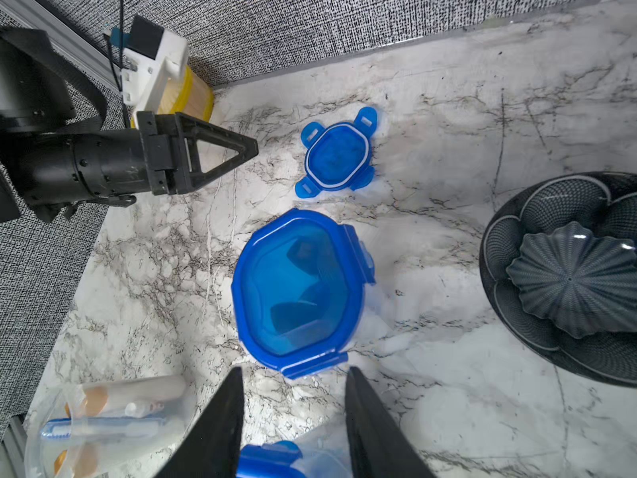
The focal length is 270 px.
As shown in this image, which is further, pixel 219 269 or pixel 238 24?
pixel 238 24

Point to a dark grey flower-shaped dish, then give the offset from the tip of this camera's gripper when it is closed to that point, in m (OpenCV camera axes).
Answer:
[585, 277], offset (0.195, -0.023, 0.112)

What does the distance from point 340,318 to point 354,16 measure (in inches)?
14.69

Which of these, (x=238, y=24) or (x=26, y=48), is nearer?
(x=26, y=48)

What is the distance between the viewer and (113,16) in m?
0.469

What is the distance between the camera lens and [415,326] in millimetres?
257

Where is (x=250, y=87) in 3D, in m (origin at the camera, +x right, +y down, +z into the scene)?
(-0.123, -0.254, 0.464)

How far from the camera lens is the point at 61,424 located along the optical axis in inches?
9.34

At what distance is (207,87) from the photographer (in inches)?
19.34

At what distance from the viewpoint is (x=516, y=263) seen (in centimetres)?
22.1

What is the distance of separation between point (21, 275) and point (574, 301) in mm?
878

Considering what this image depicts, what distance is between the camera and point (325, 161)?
1.136 feet

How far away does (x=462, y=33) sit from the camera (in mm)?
318

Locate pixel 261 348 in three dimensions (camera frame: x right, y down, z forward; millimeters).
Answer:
(-33, 58, 151)

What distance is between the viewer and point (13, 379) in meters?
0.530

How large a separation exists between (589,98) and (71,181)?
44.0cm

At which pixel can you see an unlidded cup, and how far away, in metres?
(108, 422), 0.251 metres

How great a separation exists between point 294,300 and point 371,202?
0.184m

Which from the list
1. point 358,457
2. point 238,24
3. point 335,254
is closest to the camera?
point 358,457
